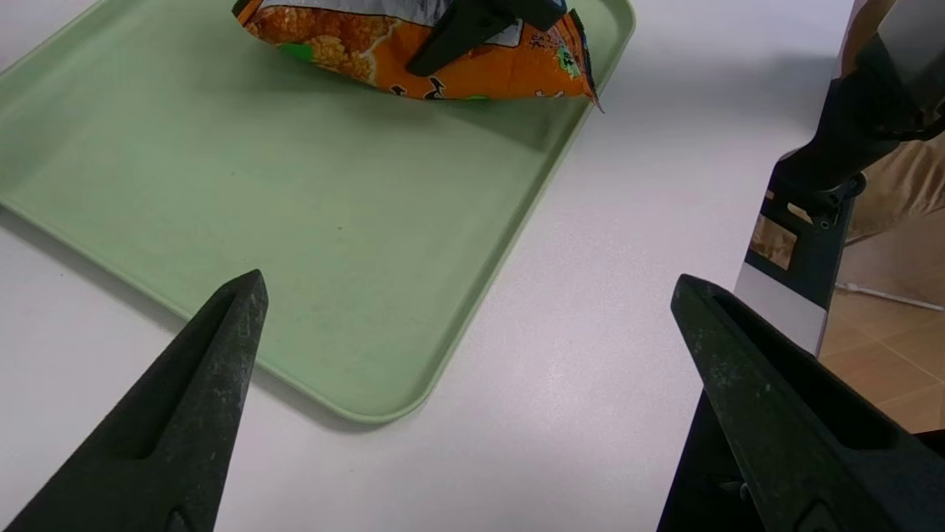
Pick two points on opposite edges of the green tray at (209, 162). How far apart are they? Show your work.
Actual size ≈ 27.4 cm
Opposite edges: (61, 31), (494, 274)
Size in the image = √((494 − 61)² + (274 − 31)²) = 497 px
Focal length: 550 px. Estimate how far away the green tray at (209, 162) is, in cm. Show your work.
Depth = focal length × actual size / size in the image = 550 × 27.4 / 497 = 30.3 cm
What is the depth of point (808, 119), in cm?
42.9
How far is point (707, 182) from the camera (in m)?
0.38
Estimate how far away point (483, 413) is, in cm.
28.5
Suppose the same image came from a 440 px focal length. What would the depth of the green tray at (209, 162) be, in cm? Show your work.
Depth = focal length × actual size / size in the image = 440 × 27.4 / 497 = 24.3 cm
